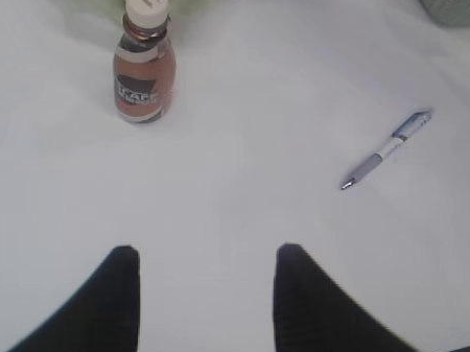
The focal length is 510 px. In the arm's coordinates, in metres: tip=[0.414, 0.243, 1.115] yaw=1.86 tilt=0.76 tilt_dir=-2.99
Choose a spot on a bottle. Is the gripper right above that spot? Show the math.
Bottle: pixel (145, 64)
Spot straight below the gripper: (146, 336)
Offset right in the image ~ -0.014 m
Offset up in the image ~ 0.211 m
Image right, in the arm's axes = (cos(yaw), sin(yaw)) = (cos(1.86), sin(1.86)) = (-0.285, 0.958)
Image up, in the arm's axes = (-sin(yaw), cos(yaw)) = (-0.958, -0.285)
Move = offset right * image right + offset up * image up = -0.014 * (-0.285, 0.958) + 0.211 * (-0.958, -0.285) = (-0.198, -0.074) m
New position = tip + move = (0.414, 0.243) + (-0.198, -0.074) = (0.216, 0.169) m
Length of the move = sqrt((-0.198)**2 + (-0.074)**2) = 0.211 m
Lined up (within 0.02 m)? 0.211 >= 0.02, so no
